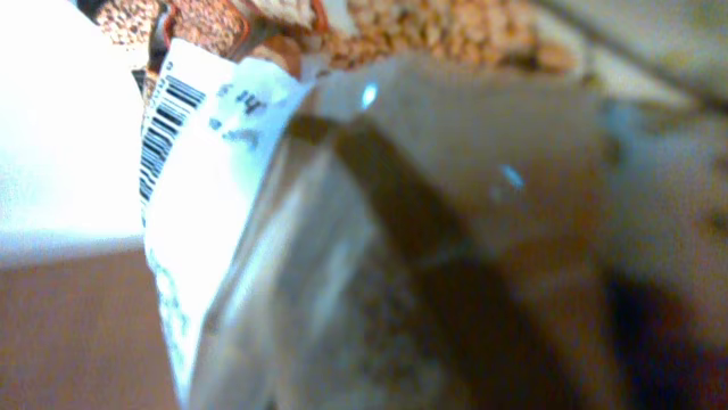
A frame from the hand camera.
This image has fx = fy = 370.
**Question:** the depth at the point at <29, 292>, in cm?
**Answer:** 42.1 cm

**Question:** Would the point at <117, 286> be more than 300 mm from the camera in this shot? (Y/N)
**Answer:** Y

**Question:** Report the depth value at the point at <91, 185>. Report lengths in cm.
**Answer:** 43.0 cm

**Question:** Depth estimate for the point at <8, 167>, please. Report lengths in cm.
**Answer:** 38.2 cm

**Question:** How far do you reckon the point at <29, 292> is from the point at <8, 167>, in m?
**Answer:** 0.145 m

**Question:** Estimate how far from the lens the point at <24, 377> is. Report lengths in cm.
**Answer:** 38.3 cm

